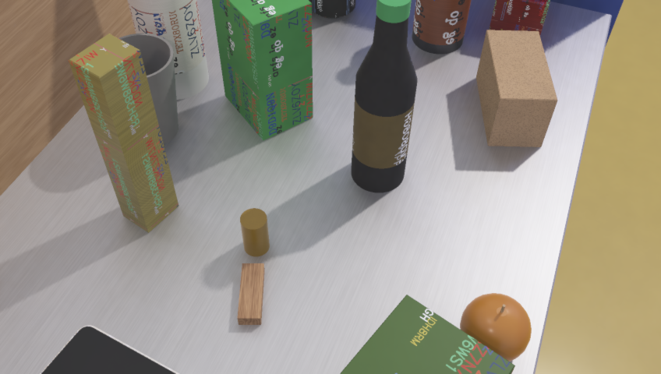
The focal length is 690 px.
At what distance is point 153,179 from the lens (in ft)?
2.234

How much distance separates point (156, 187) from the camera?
2.268 feet

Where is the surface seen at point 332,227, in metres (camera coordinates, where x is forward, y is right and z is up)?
(0.725, 0.002, -0.043)

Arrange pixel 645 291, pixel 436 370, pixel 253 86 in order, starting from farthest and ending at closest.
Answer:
pixel 645 291, pixel 253 86, pixel 436 370

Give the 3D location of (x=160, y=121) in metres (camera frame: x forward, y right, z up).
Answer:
(0.769, -0.190, 0.073)

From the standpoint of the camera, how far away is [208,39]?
92.8 centimetres

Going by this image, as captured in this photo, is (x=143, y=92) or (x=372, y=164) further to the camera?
(x=372, y=164)

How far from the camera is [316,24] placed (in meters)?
0.952

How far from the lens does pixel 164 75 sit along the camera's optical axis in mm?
727

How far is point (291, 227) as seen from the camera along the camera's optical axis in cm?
72.5

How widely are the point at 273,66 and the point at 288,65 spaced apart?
2.0 centimetres

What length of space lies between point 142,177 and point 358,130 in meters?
0.219

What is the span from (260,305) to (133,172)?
0.173 metres

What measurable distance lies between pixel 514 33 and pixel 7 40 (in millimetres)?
722

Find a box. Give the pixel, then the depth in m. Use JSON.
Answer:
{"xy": [266, 61], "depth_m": 0.725}

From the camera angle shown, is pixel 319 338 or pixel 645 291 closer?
pixel 319 338

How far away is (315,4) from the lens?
0.948m

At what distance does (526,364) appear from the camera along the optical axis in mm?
627
